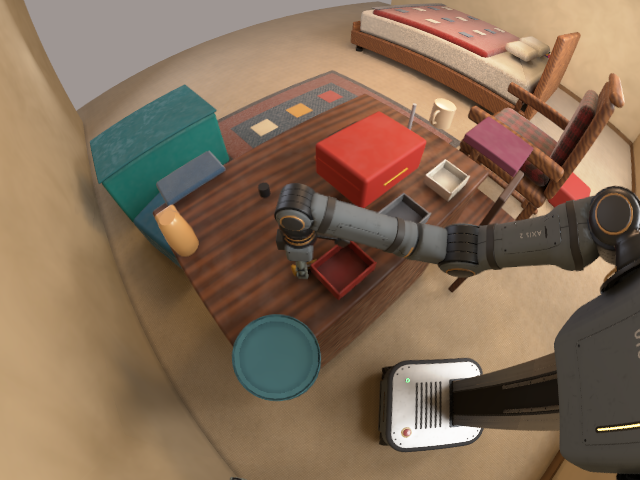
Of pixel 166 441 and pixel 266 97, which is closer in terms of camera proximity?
pixel 166 441

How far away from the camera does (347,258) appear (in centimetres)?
70.7

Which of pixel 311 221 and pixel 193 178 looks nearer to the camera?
pixel 311 221

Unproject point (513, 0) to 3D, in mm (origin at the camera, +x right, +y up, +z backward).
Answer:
(3310, 4097, -2912)

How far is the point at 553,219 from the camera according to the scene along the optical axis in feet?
1.12

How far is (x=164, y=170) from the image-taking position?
174.2cm

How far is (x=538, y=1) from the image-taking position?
257.5 centimetres

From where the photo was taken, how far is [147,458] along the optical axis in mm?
633

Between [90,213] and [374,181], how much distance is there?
6.833ft

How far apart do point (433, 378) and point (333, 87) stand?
2.69 metres

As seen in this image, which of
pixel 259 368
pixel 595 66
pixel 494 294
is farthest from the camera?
pixel 595 66

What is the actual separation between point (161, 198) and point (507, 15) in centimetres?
587.0

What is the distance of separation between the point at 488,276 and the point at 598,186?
218.5cm

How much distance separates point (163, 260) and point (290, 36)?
3.86m

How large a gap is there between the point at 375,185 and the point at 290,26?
16.006ft

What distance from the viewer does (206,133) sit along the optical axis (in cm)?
179.2

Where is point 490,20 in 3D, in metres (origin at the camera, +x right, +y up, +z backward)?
(3.108, 4.002, -3.532)

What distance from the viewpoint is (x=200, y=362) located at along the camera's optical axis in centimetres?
136.2

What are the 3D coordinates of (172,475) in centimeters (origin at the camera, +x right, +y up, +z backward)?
(-50.8, -81.1, -66.7)

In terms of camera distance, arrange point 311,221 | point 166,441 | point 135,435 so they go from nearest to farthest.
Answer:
point 311,221 < point 135,435 < point 166,441

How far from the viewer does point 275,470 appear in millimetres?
1076

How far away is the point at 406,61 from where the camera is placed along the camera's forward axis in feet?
9.24

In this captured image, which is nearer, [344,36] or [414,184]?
[414,184]
